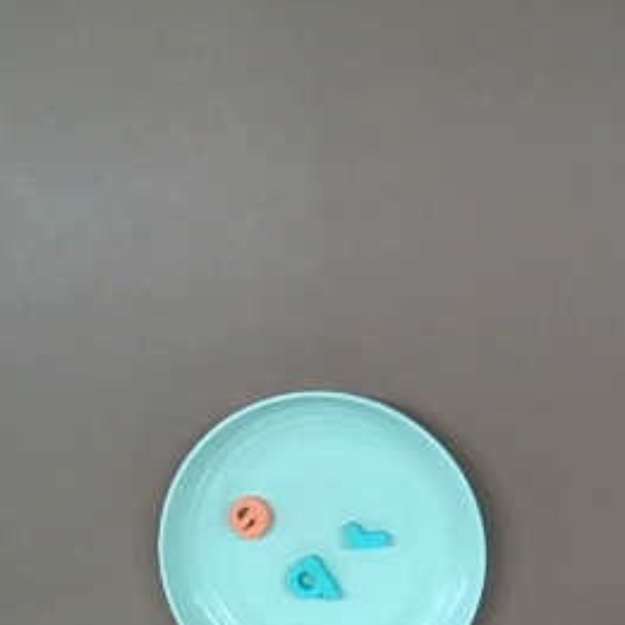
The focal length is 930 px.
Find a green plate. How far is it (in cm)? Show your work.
Location: (334, 460)
Edge pixels: (159, 551), (484, 551)
Apparent span = 484 - 159 = 325 px
Real span ≈ 19.8 cm
Distance = focal length * real span / apparent span = 930 * 19.8 / 325 = 56.7 cm
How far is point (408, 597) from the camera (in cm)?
57.9
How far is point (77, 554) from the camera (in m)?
0.593
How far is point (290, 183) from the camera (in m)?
0.557
